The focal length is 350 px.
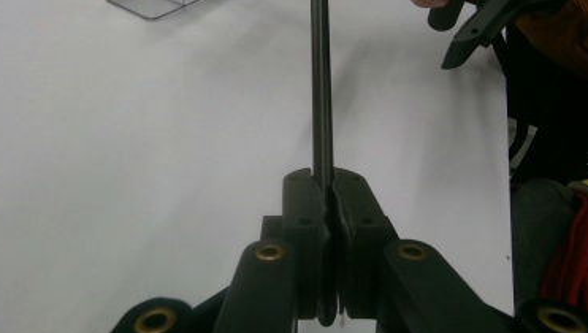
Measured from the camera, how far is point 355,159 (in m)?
0.238

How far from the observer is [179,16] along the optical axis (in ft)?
1.041

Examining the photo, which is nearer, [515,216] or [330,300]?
[330,300]

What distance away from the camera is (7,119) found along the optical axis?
20.1 centimetres

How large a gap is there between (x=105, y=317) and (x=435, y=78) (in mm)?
326

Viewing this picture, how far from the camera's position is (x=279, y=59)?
303mm

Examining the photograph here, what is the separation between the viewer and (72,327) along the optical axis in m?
0.137

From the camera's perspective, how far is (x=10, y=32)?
0.254 m

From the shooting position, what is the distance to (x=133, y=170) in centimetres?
19.5

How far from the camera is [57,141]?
0.197 metres

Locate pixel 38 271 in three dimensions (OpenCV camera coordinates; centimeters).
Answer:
(-11.4, 4.7, 14.9)

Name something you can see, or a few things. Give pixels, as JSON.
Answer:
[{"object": "pen", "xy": [320, 89]}]

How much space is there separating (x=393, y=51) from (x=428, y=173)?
0.167 meters

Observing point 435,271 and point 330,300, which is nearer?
point 435,271

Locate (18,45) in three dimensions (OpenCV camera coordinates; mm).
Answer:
(-199, -88, 246)

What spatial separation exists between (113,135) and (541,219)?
358mm

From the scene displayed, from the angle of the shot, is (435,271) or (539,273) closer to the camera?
(435,271)

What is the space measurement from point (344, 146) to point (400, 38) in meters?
0.199
